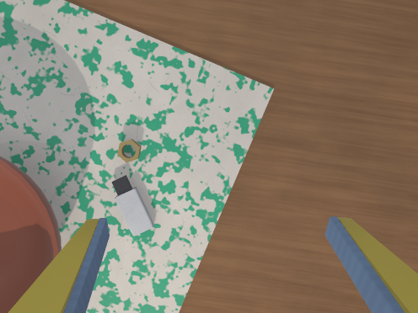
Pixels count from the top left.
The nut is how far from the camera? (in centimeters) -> 22.3 cm
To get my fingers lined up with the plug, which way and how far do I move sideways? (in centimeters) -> Left: 5.0 cm
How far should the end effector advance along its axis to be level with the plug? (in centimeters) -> 10.7 cm
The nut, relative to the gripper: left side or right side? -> Left
